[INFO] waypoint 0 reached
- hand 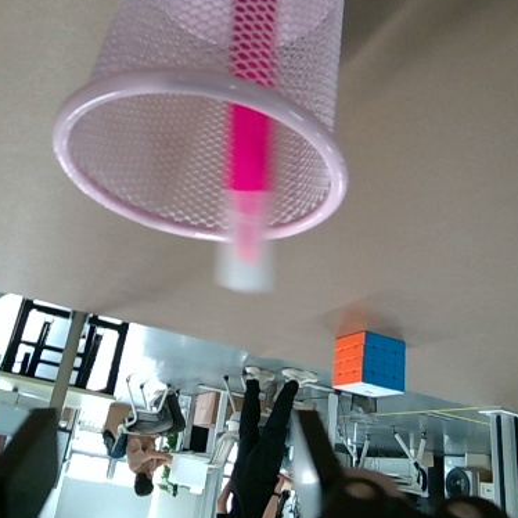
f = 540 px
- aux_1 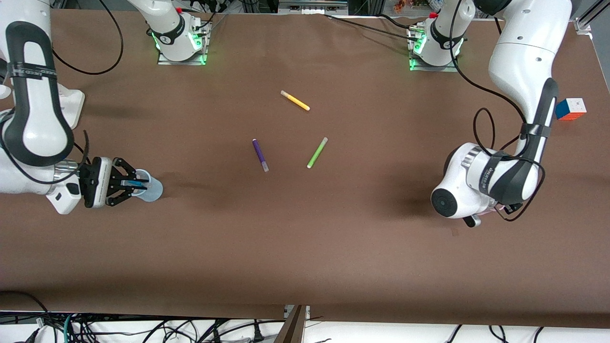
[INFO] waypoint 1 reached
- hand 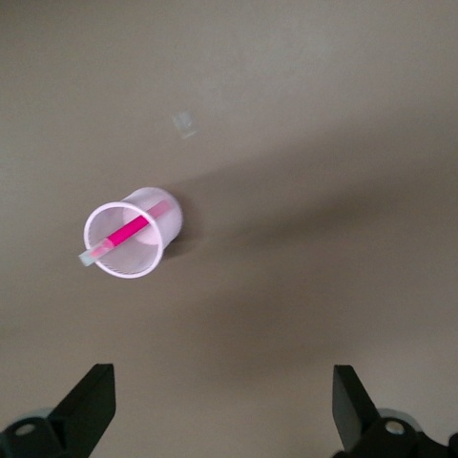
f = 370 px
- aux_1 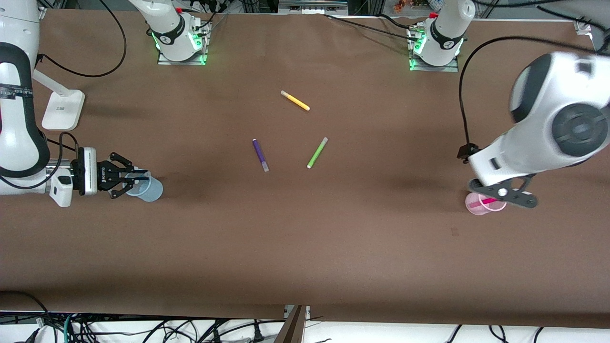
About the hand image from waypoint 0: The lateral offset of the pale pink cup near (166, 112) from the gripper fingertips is 6 millimeters left.
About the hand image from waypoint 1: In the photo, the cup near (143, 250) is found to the left of the gripper.
